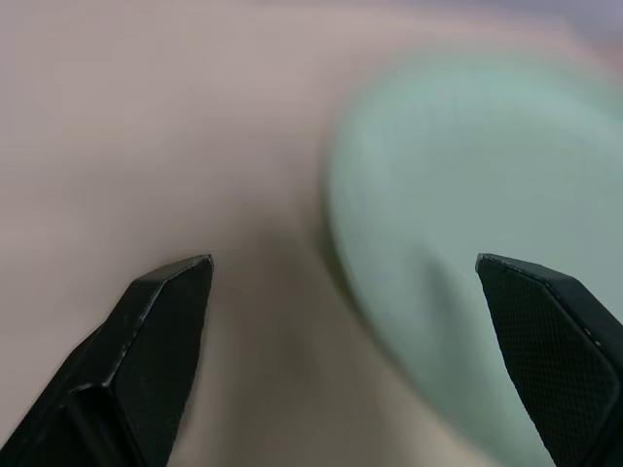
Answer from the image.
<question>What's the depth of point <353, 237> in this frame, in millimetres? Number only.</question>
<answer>126</answer>
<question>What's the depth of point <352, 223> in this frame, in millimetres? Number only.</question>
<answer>128</answer>
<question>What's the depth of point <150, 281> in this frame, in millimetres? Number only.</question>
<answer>75</answer>
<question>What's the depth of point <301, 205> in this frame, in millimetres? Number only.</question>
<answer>127</answer>
